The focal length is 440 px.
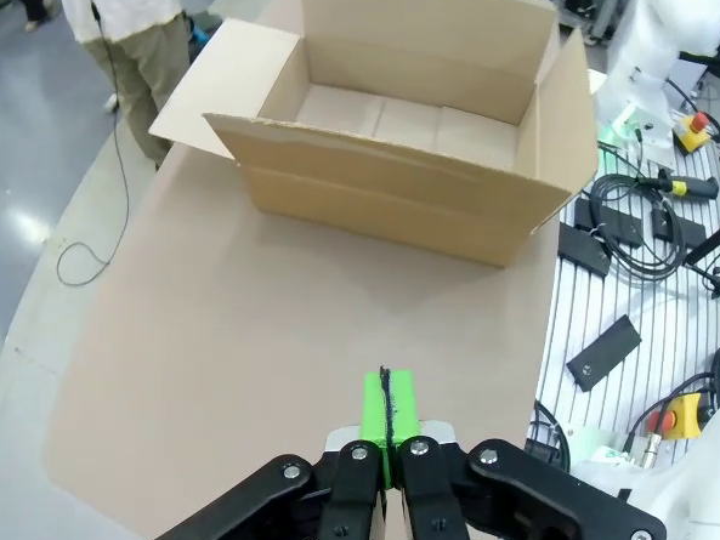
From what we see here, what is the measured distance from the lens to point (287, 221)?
58.3cm

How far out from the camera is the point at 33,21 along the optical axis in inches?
84.82

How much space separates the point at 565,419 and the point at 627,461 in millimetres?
138

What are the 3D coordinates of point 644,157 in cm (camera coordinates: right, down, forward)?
(62.2, -24.5, 80.0)

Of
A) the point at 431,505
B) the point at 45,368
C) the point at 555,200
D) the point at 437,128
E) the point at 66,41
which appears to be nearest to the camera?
the point at 431,505

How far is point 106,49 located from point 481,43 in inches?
43.05

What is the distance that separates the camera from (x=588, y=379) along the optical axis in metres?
0.629

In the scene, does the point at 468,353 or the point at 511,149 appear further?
the point at 511,149

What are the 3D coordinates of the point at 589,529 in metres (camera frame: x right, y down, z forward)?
(0.047, 0.052, 0.069)

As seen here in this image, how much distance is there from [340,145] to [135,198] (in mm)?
1548

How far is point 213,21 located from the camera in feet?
4.867

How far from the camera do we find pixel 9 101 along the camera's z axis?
1933 mm

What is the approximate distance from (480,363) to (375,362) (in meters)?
0.127

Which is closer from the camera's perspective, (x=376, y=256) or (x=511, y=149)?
(x=376, y=256)

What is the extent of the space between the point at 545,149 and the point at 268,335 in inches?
16.02

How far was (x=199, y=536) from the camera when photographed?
0.248 ft

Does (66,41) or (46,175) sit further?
(66,41)

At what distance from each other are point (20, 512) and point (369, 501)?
1892 mm

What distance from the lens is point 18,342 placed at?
54.75 inches

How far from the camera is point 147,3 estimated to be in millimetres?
923

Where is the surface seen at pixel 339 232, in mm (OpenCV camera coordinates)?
(-27, -50, 578)

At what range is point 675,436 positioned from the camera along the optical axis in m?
0.552

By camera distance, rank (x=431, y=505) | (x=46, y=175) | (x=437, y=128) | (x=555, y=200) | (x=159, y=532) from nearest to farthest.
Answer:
(x=431, y=505) → (x=555, y=200) → (x=159, y=532) → (x=437, y=128) → (x=46, y=175)
